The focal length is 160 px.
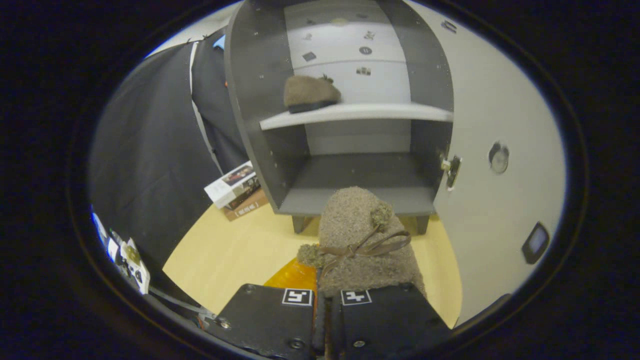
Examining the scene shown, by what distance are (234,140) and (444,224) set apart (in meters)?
0.978

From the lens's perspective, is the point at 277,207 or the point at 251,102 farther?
the point at 277,207

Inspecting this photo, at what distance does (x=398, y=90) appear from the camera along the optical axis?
0.358 meters

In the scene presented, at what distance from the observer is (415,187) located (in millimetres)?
340

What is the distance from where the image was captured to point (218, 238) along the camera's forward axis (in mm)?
438

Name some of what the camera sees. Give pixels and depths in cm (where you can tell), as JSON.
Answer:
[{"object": "open grey cabinet", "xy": [350, 175], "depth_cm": 43.3}, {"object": "fuzzy brown lace-tied shoe", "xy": [367, 245]}]

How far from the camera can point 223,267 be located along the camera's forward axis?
323 mm

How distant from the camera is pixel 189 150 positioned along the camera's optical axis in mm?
702

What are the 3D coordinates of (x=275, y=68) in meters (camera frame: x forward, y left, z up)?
(0.285, 0.123, 0.324)

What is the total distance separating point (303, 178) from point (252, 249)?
290mm

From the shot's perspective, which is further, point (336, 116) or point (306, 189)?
point (306, 189)

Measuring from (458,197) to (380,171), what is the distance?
9.93 inches

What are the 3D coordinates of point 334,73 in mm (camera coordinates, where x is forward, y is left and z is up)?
(365, -28, 361)

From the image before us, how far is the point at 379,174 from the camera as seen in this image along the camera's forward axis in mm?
412

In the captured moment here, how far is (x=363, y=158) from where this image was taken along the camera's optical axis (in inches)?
19.59

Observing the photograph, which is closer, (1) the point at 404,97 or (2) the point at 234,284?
(2) the point at 234,284

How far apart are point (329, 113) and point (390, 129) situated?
0.306 metres

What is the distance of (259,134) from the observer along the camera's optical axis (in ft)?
0.892
